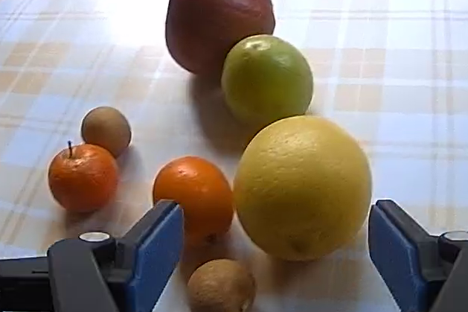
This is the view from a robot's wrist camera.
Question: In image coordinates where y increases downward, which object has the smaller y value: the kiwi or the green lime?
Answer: The green lime.

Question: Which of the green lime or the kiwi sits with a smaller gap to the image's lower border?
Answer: The kiwi.

